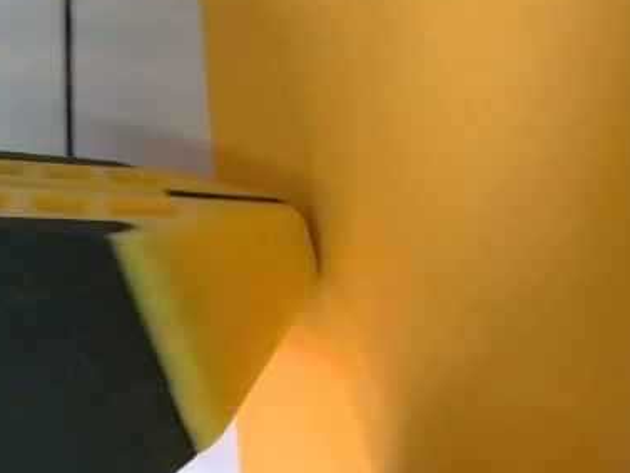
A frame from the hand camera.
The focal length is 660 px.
(1) Need depth of the spot at x=193, y=12 from the camera. (in inches) Reply in plain English.
Solution: Looking through the camera, the spot at x=193, y=12 is about 5.2 inches away.
(2) From where this photo was taken, how far away is the spot at x=410, y=194, in inches? Reply in plain English.
Solution: In camera coordinates, the spot at x=410, y=194 has a depth of 4.1 inches.
(3) Which has more distance from the camera: the spot at x=25, y=132 or the spot at x=565, y=189? Reply in plain English.
Solution: Depth comparison of the spot at x=565, y=189 and the spot at x=25, y=132: the farther is the spot at x=25, y=132.
